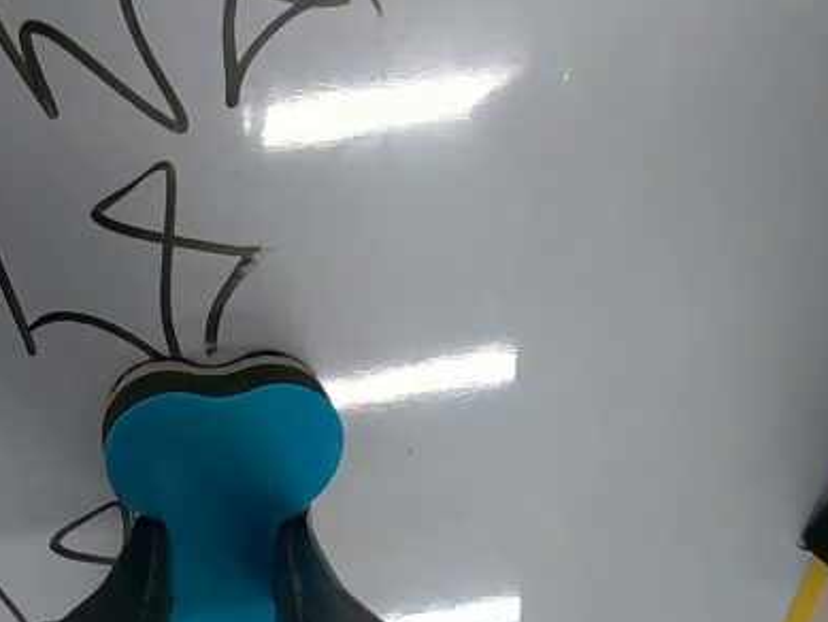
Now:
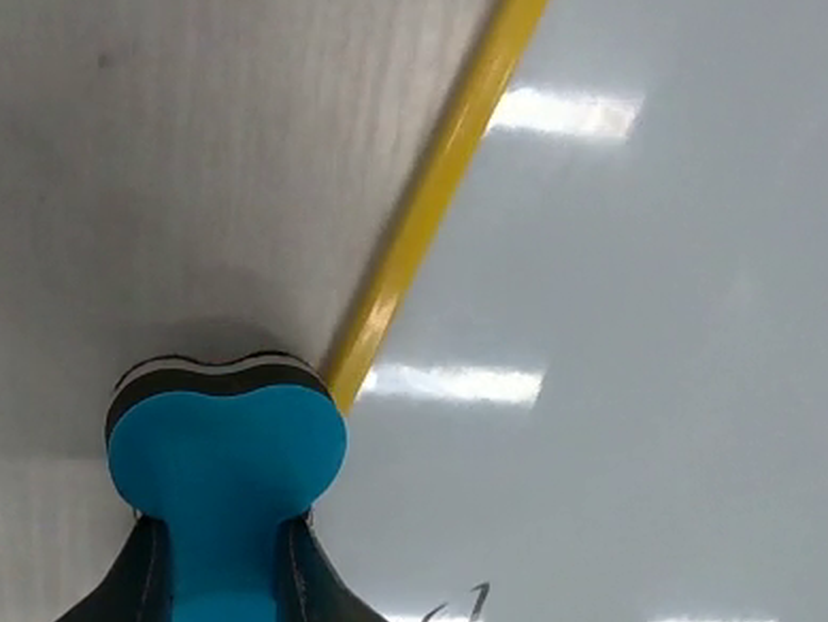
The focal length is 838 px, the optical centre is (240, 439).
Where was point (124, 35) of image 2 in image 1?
out of view
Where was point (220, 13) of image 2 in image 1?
out of view
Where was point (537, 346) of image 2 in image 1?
out of view
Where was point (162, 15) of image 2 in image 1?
out of view
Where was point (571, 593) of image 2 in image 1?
out of view
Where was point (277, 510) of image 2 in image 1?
on the gripper
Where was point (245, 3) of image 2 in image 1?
out of view
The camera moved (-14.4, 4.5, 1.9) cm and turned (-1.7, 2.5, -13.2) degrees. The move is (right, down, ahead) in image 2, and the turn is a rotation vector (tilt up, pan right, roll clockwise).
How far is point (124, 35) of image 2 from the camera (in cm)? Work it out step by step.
Match in image 1: out of view, so can't triangulate
Depth ≈ 12.9 cm
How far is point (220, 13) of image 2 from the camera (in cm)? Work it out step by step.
Match in image 1: out of view, so can't triangulate
Depth ≈ 12.8 cm
